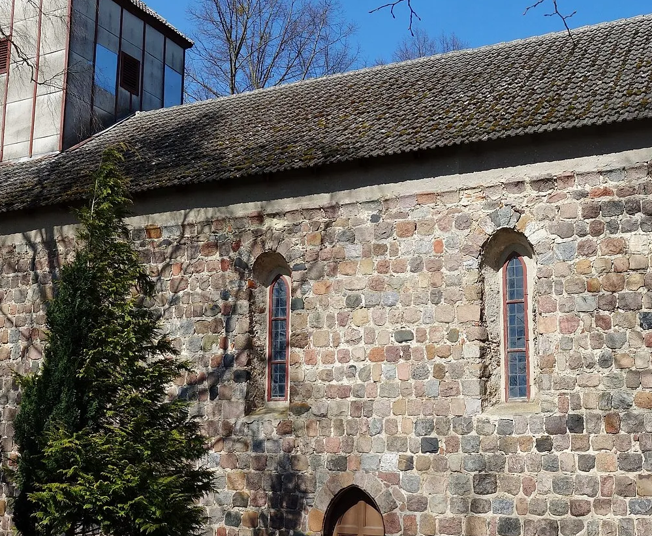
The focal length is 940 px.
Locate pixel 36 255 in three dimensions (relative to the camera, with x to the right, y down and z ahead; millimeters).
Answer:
(-5793, -251, 18592)

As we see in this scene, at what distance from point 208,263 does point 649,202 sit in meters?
7.46

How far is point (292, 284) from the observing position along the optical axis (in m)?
16.1

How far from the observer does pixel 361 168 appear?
15.8 m

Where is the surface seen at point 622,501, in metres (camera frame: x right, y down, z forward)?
(4.01, 3.16, 13.02)

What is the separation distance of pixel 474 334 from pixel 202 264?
5229mm

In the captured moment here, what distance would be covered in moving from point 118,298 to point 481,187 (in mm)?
5875

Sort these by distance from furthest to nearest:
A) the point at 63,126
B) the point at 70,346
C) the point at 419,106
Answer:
the point at 63,126, the point at 419,106, the point at 70,346

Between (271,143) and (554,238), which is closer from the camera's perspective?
(554,238)

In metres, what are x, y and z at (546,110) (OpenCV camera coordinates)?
(3.44, -2.47, 14.97)

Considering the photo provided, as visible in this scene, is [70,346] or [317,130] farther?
[317,130]

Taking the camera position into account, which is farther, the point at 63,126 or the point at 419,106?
the point at 63,126

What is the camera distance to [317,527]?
14.8 m

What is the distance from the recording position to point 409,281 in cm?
1506

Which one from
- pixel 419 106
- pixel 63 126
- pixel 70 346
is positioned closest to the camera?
pixel 70 346

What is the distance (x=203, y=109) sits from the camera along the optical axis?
21.8 meters

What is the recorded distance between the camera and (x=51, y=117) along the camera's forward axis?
22.1 m

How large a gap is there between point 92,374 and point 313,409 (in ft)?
12.1

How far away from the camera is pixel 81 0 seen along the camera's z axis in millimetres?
22466

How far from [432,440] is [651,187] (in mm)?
4872

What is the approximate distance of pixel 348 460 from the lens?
14.9 m

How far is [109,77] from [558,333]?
14.2 meters

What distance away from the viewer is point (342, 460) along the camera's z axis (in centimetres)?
1491
